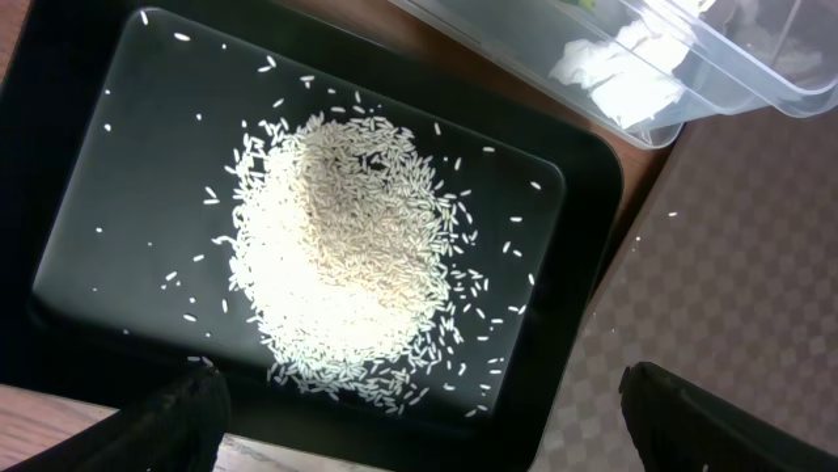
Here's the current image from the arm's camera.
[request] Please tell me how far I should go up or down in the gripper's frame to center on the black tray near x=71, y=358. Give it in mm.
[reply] down by 67 mm
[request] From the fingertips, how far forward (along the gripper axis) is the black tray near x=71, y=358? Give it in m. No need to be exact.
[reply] about 0.08 m
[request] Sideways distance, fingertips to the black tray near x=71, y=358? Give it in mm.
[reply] left by 166 mm
